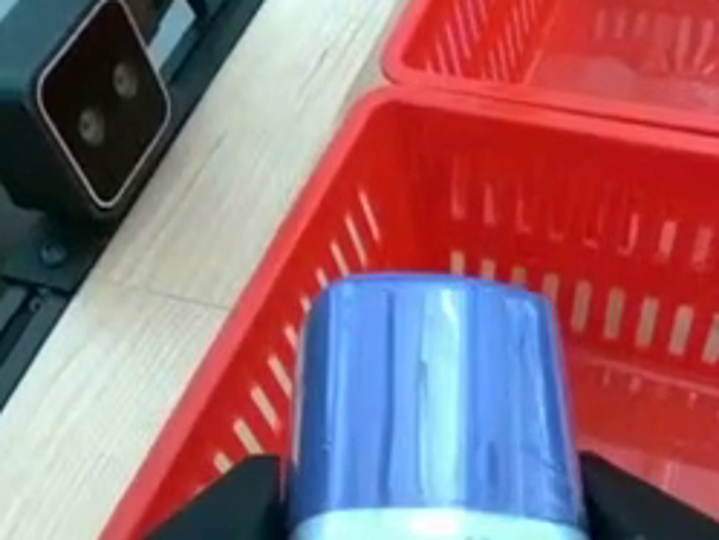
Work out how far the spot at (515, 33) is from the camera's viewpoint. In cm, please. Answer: Roughly 26.1 cm
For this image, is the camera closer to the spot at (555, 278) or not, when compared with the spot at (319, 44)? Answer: Yes
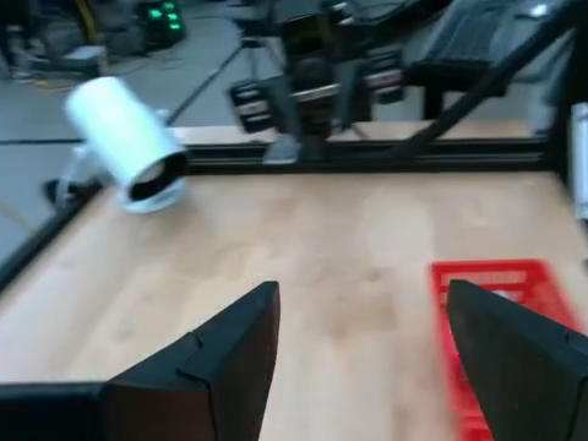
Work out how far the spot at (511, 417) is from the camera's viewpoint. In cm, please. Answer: Roughly 7.4 cm
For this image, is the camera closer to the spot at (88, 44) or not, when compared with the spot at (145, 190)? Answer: No
